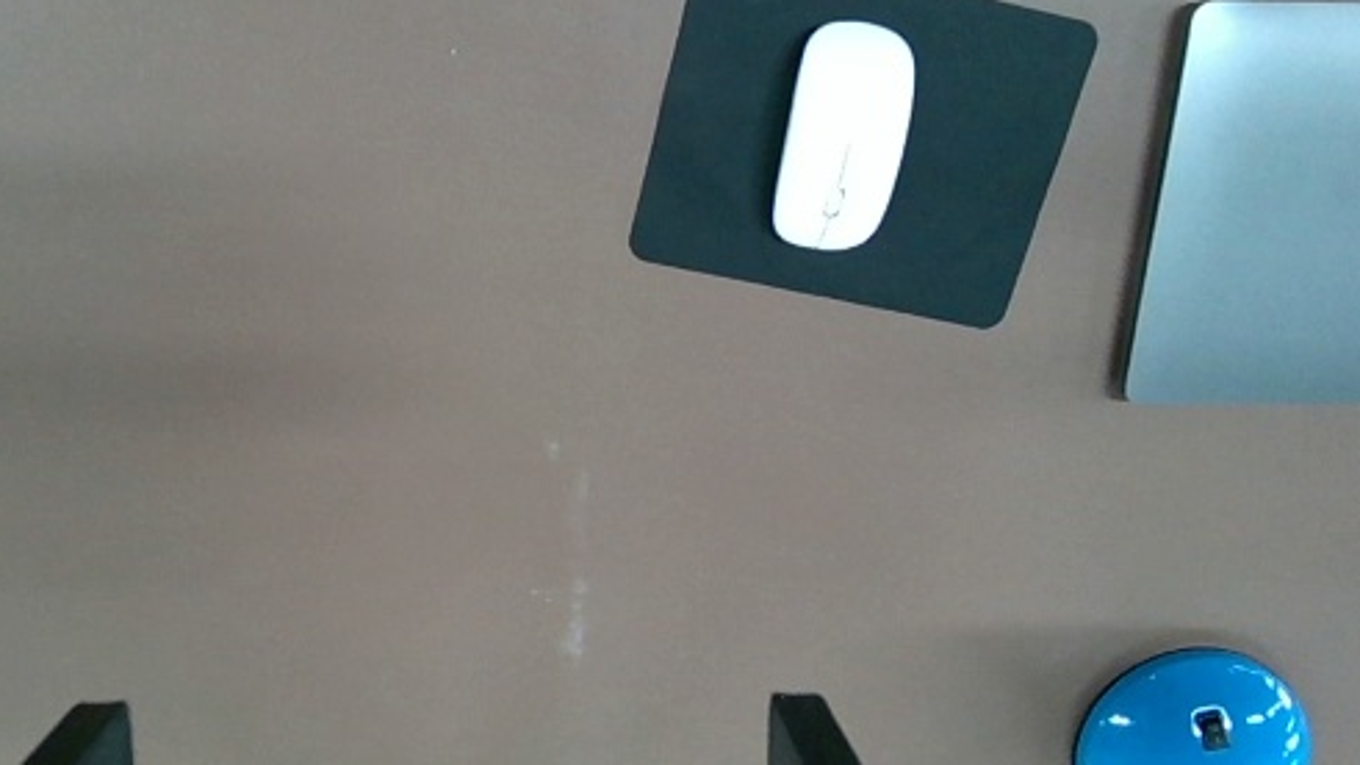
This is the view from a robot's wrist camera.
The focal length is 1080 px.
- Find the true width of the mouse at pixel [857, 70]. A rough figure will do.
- 6 cm.
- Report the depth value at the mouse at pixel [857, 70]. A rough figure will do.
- 52 cm.
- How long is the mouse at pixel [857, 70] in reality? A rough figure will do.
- 11 cm.
